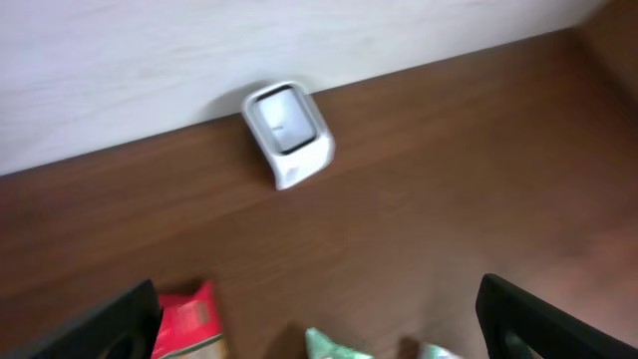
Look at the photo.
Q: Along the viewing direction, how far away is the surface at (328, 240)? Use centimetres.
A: 46.1 centimetres
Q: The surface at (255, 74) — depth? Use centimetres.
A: 44.7 centimetres
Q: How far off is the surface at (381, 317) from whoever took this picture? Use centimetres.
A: 43.4 centimetres
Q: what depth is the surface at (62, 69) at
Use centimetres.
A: 31.5 centimetres
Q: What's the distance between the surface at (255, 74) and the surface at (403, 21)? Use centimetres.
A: 23.2 centimetres
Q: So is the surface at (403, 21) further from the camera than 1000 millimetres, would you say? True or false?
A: False
